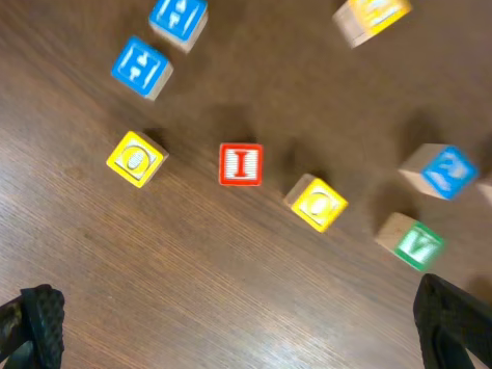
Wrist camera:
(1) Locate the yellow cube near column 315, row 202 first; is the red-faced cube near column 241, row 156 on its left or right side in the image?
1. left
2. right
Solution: 1
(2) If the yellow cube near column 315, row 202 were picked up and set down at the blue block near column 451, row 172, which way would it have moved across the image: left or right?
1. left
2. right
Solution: 2
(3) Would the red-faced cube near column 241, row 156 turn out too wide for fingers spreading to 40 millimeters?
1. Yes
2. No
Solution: 2
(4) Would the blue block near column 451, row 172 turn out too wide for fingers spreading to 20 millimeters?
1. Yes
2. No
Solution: 1
